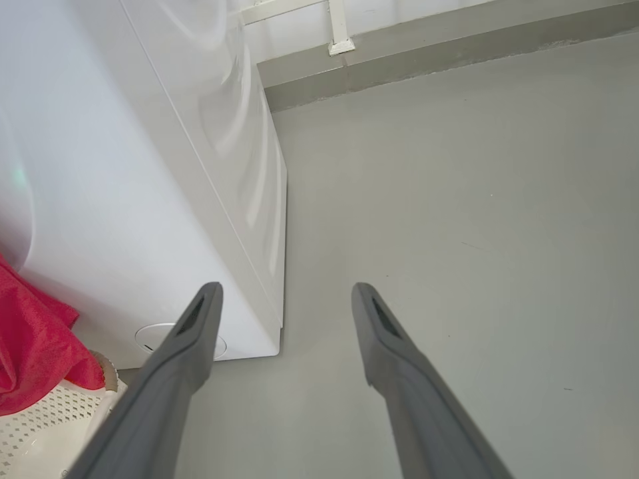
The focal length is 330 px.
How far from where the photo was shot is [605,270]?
46.2 centimetres

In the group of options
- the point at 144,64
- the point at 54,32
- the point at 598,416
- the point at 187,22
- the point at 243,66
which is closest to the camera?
the point at 54,32

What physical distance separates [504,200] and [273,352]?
1.468 ft

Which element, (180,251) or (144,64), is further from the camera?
(180,251)

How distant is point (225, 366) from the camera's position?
0.44 metres

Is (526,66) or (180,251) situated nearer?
(180,251)

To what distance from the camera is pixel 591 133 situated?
2.174 feet

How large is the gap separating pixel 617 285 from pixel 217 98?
0.53m

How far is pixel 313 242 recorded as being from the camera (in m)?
0.59

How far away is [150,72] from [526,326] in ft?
1.56

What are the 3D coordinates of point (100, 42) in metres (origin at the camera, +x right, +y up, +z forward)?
(-0.115, 0.105, 0.165)

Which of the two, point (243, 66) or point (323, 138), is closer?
point (243, 66)

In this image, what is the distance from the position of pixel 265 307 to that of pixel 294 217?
0.932 ft

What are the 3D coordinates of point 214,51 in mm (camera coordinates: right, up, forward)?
(-114, 203, 357)

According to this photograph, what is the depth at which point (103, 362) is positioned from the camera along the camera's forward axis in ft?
0.99

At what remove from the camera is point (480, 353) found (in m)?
0.41

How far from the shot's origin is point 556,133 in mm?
682

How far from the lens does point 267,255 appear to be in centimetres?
44.2

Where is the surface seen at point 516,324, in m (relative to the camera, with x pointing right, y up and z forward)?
(0.242, -0.107, 0.429)

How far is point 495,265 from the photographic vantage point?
0.50 m

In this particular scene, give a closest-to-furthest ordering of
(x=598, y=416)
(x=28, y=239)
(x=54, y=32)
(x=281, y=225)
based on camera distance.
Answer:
(x=54, y=32), (x=28, y=239), (x=598, y=416), (x=281, y=225)

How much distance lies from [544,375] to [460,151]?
0.45 meters

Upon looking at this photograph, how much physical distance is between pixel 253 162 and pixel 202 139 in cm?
17.7
